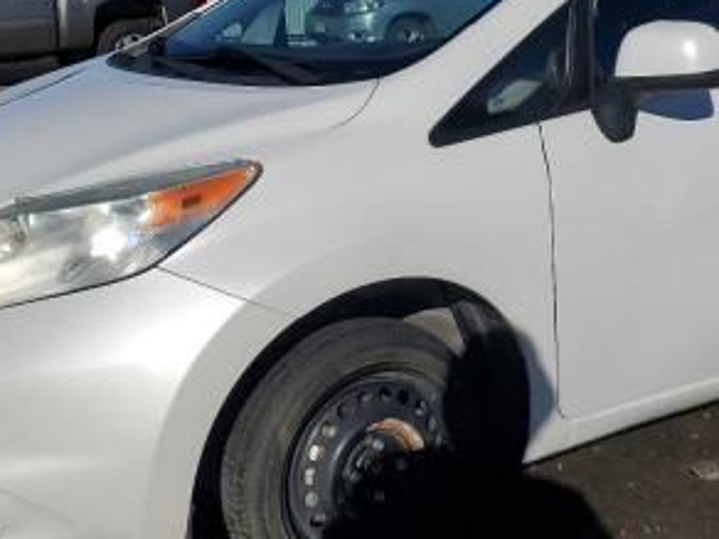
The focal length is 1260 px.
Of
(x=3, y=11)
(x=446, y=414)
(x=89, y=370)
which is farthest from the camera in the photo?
(x=3, y=11)

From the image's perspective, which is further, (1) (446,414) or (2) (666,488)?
(2) (666,488)

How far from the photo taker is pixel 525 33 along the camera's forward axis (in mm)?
3023

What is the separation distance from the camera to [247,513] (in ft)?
9.26

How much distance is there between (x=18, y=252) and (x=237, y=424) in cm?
59

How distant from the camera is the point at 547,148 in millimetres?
2991

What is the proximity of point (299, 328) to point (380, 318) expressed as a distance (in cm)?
22

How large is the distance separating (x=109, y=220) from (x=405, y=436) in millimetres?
869

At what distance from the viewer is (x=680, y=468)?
12.5 feet

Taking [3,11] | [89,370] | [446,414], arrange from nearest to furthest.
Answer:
[89,370]
[446,414]
[3,11]

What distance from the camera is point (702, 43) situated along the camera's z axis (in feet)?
9.60

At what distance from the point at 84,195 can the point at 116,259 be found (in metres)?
0.17

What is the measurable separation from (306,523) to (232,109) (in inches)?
38.1

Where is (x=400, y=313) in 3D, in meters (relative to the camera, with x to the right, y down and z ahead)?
(0.10, 0.11, 3.06)

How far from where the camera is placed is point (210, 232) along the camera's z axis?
2.66 metres

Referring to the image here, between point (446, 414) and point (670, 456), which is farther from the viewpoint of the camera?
point (670, 456)

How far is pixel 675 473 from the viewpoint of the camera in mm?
3777

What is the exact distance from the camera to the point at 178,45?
3.84 m

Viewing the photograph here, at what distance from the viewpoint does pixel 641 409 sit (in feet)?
10.8

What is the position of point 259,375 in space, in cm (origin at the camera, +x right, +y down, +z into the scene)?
(-21, 23, 280)

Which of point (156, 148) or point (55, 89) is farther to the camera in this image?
point (55, 89)

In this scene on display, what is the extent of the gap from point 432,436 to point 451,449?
2.8 inches

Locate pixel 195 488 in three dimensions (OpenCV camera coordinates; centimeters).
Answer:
(-36, 49, 291)
